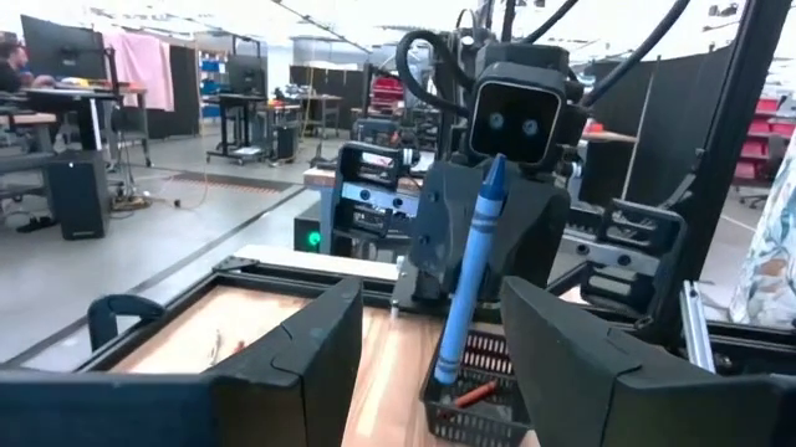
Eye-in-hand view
Please state the horizontal and vertical adjustment that aligns the gripper's axis with the blue crayon at pixel 493,190. Give it in cm.
Right by 2.0 cm; up by 2.1 cm
The black basket at pixel 490,424, left of the hand or right of it?
Right
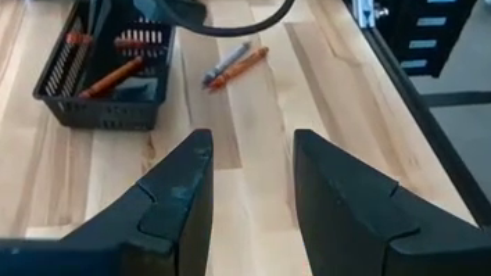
The black basket at pixel 128,113, left of the hand or right of it?
Left
